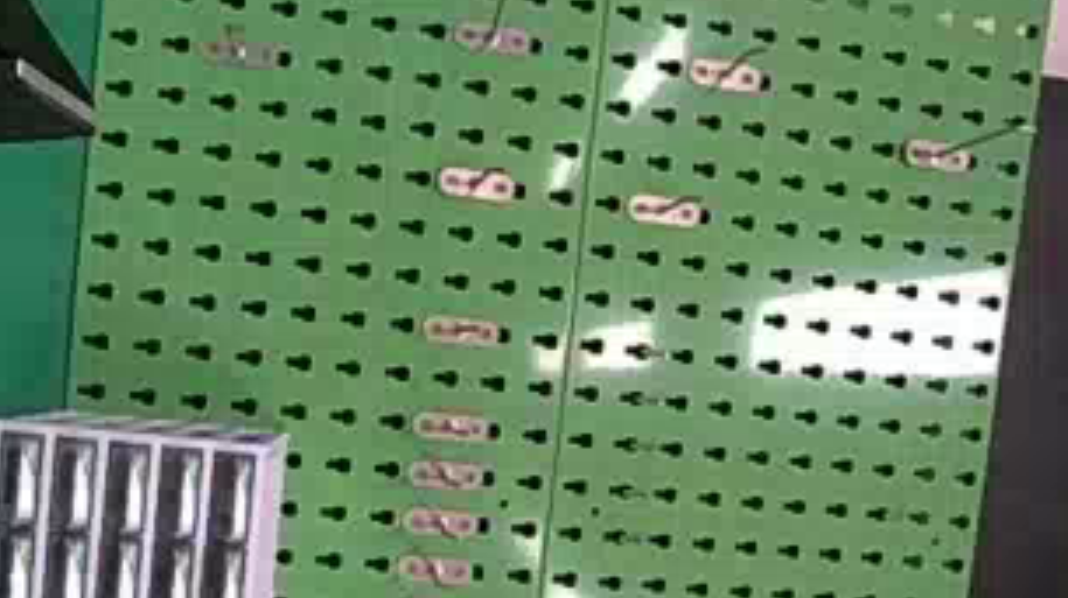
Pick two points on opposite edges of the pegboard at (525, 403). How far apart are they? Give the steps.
True size ≈ 97.4 cm
Opposite edges: (78, 403), (989, 403)
Apparent size = 989 − 78 = 911 px
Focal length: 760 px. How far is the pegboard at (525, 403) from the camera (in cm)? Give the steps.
Depth = focal length × true size / apparent size = 760 × 97.4 / 911 = 81.3 cm
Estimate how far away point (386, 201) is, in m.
0.761
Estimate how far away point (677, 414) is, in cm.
80.4
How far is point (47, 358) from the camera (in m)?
0.688
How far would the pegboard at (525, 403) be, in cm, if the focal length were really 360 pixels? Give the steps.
Depth = focal length × true size / apparent size = 360 × 97.4 / 911 = 38.5 cm
